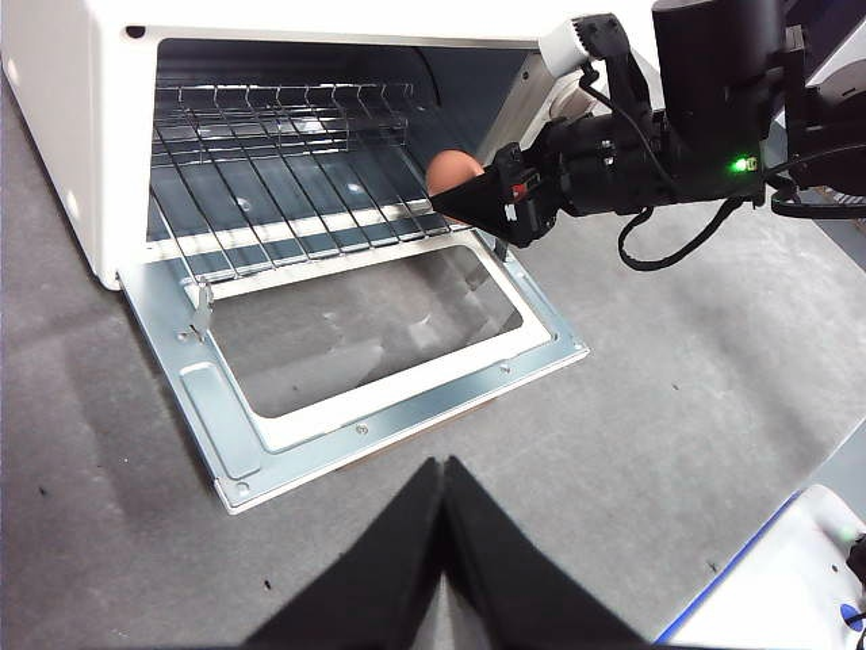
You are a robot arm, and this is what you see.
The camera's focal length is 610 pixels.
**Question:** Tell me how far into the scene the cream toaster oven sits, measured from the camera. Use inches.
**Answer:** 19.3

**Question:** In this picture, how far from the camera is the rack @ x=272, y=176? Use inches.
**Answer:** 19.2

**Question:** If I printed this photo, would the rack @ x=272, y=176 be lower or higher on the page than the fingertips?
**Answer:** higher

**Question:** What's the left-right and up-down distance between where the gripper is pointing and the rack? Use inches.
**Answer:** left by 5.4, up by 0.4

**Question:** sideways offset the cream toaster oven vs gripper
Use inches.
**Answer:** left by 6.5

